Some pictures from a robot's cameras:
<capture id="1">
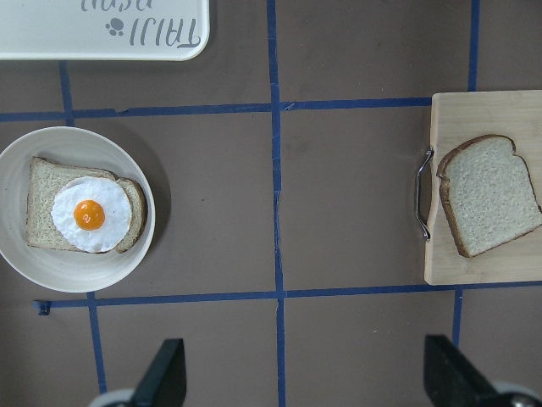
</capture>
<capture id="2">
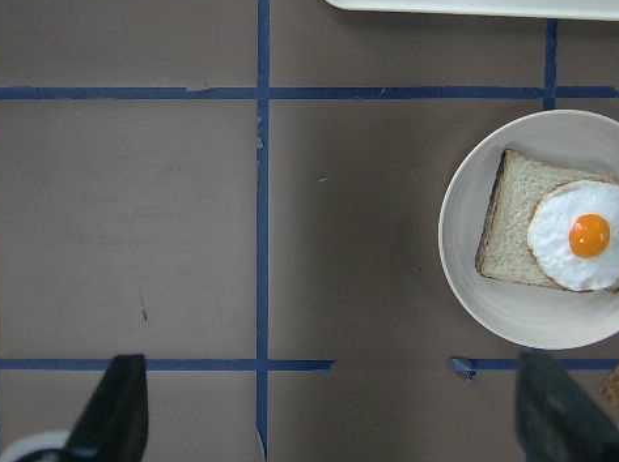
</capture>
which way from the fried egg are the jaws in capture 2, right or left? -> Left
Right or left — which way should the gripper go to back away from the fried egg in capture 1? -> Right
